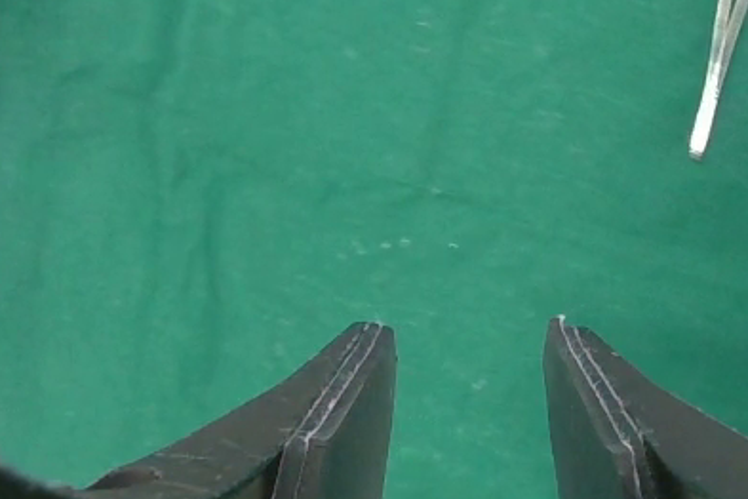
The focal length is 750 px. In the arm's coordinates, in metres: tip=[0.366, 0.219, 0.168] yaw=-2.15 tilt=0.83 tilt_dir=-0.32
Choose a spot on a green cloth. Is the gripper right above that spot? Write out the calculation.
Green cloth: pixel (328, 56)
Spot straight below the gripper: (565, 254)
Error right in the image ≈ -0.104 m
Error up in the image ≈ 0.082 m
Image right, in the arm's axes = (cos(yaw), sin(yaw)) = (cos(-2.15), sin(-2.15)) = (-0.547, -0.837)
Image up, in the arm's axes = (-sin(yaw), cos(yaw)) = (0.837, -0.547)
Move = error right × image right + error up × image up = -0.104 × (-0.547, -0.837) + 0.082 × (0.837, -0.547) = (0.126, 0.042) m
Target = tip + move = (0.366, 0.219) + (0.126, 0.042) = (0.492, 0.261) m
Distance to move = √(0.126² + 0.042²) = 0.133 m
Lined up (within 0.02 m)? 0.133 ≥ 0.02, so no
